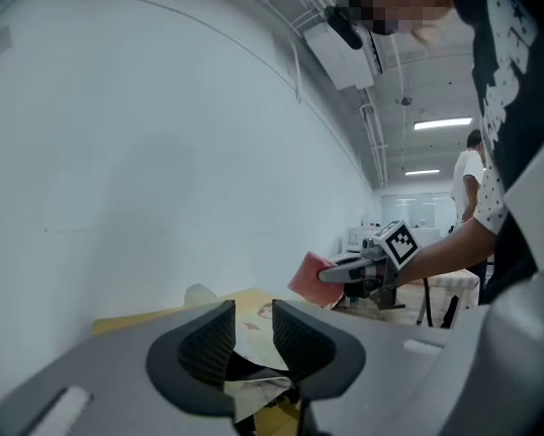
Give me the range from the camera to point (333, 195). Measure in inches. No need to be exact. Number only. 59
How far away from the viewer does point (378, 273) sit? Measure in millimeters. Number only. 242
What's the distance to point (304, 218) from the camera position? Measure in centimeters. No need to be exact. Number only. 103
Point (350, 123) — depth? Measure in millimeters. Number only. 2601
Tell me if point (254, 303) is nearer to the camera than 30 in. Yep.
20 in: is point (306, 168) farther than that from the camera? Yep.
